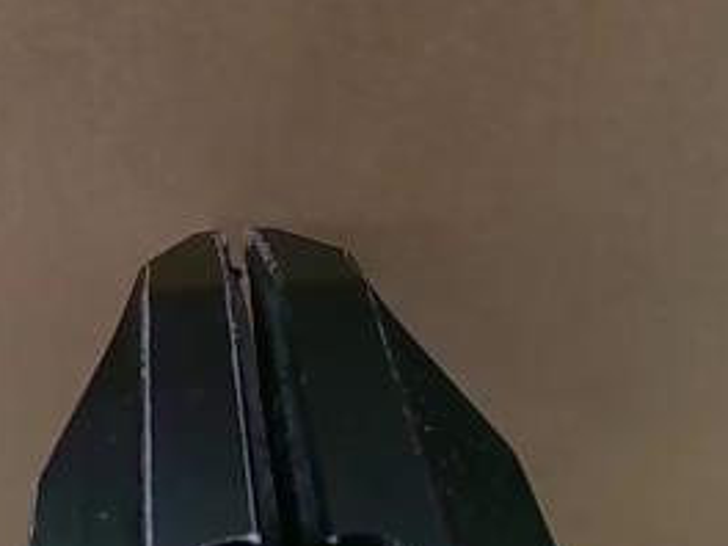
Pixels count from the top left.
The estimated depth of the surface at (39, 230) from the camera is 0.10m.
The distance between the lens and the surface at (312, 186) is 0.10m.
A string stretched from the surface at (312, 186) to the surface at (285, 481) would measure 0.03m.
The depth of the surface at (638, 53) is 0.09m.
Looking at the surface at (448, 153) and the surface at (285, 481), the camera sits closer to the surface at (285, 481).
